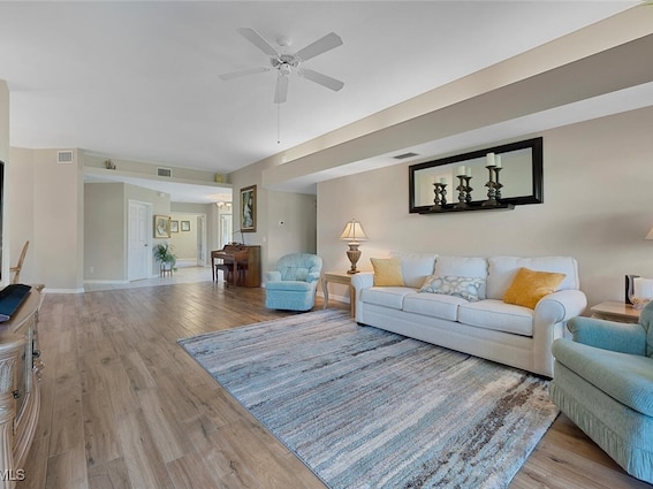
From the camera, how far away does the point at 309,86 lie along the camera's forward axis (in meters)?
3.48

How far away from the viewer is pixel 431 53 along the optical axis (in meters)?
2.94

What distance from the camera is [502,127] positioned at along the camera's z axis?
292 cm

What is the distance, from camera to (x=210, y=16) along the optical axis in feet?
7.68

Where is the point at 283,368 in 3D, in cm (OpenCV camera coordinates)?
(-38, 108, 252)

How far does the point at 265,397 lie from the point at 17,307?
1515mm

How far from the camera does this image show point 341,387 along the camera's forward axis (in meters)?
2.23

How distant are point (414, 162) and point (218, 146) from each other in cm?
371

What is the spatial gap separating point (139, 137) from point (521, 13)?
555 centimetres

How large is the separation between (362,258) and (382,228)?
2.16 ft

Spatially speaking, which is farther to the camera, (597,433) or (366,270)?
(366,270)

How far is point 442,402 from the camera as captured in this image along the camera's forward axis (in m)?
2.06

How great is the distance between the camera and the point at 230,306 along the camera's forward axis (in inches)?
188

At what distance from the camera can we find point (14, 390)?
41.9 inches

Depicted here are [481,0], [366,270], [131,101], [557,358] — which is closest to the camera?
[557,358]

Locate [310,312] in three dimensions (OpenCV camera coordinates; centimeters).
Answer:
(-26, 103, 443)

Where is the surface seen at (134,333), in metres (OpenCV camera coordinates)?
(-2.29, 1.05, 3.38)

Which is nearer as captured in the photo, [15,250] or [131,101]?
[131,101]

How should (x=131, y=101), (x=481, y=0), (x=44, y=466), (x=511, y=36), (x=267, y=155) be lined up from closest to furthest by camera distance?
(x=44, y=466) → (x=481, y=0) → (x=511, y=36) → (x=131, y=101) → (x=267, y=155)

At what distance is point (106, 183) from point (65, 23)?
18.2 feet

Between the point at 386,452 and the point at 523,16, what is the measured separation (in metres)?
3.42

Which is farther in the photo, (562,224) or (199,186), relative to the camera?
(199,186)

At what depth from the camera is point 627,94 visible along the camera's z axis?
2.36m
